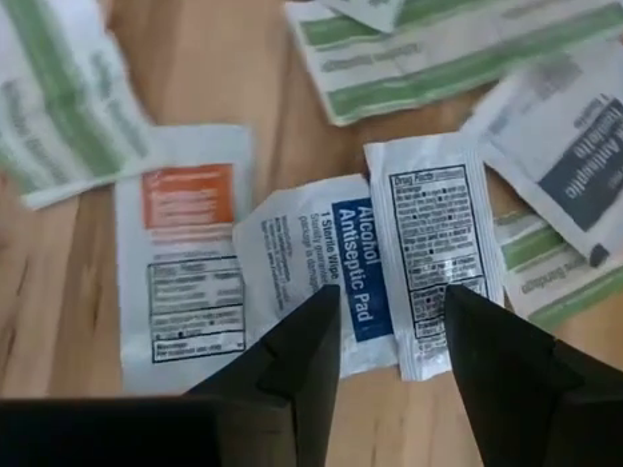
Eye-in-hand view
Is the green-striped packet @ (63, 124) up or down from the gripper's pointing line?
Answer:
up
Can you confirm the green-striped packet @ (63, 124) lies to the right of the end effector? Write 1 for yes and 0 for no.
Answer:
0
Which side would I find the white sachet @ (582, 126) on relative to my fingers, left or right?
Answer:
right
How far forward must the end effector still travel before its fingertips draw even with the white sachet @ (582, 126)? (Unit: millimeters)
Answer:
29 millimeters
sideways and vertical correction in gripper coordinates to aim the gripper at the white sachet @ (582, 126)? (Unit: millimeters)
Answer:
right by 53 millimeters, up by 39 millimeters
